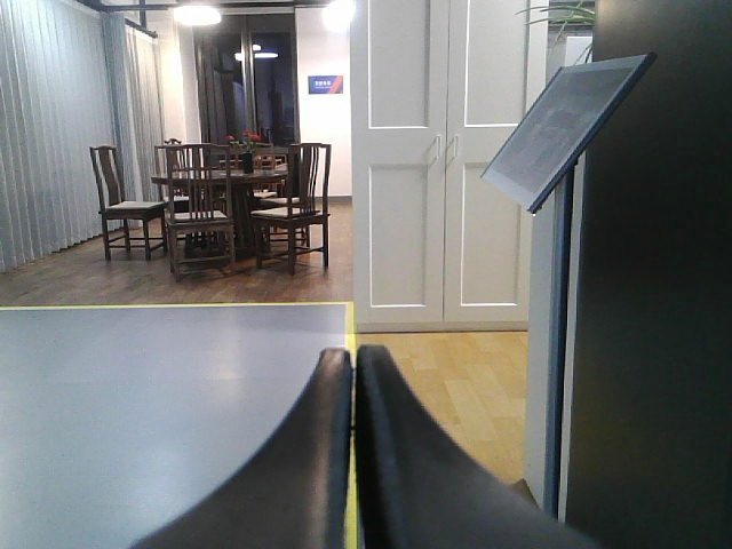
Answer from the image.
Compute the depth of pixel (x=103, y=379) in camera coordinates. About 235.1 centimeters from the camera.
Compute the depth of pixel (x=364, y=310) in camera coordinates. Somewhere near 280.4 centimeters.
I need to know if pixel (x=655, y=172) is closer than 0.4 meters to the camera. no
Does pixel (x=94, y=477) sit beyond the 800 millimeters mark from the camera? yes
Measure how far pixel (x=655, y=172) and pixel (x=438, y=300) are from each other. I get 196.1 centimeters.
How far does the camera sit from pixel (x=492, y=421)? It's about 197.7 centimeters away.
